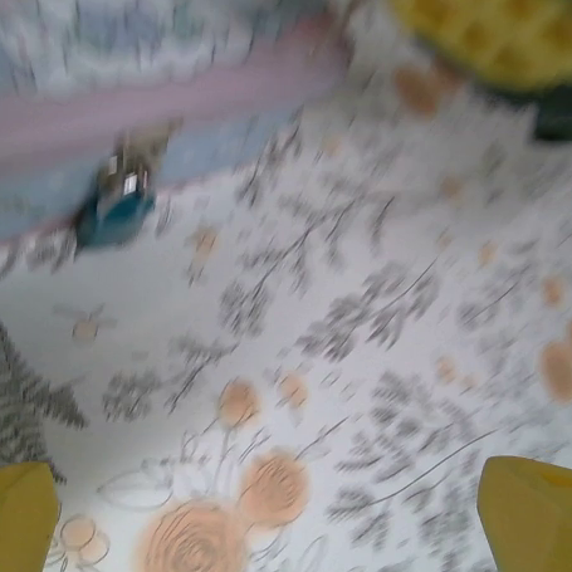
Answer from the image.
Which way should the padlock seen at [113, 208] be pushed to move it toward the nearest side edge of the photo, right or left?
left
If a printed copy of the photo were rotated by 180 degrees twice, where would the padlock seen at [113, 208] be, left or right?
left
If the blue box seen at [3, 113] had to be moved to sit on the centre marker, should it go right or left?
right
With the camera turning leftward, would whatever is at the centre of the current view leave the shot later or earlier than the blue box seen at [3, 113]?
earlier
